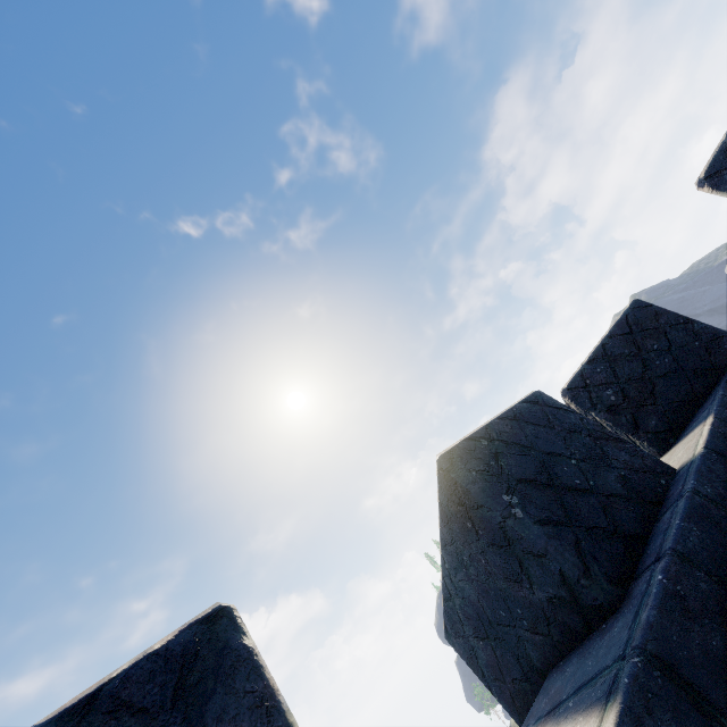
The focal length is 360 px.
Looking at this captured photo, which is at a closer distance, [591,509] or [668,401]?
[591,509]

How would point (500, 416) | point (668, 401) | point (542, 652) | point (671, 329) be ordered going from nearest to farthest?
1. point (542, 652)
2. point (500, 416)
3. point (668, 401)
4. point (671, 329)

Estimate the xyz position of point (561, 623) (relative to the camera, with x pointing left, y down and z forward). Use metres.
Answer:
(-0.93, 1.21, 1.70)

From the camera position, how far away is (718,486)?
1.82m

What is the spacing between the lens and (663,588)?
1275 millimetres

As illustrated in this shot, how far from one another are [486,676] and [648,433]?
2.51m

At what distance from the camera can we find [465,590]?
2.11 metres

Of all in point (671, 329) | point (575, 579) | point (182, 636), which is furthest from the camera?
point (671, 329)

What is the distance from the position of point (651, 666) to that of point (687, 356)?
342 centimetres

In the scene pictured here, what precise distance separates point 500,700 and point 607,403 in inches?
104

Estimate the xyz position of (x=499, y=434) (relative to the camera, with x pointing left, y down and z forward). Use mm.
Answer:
(-856, 448, 2293)

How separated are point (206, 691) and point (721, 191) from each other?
14.9 ft

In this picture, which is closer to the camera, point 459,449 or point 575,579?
point 575,579

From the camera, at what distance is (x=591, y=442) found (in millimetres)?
2408

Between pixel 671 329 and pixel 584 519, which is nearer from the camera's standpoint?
pixel 584 519

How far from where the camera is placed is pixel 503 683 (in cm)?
206

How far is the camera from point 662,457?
128 inches

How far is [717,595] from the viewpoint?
129cm

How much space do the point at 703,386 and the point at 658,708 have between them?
336 centimetres

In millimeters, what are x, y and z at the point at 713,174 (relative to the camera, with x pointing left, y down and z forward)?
(-2856, -1542, 2963)

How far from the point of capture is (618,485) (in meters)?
2.10

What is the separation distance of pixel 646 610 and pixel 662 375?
302 centimetres

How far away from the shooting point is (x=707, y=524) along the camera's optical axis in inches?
62.2
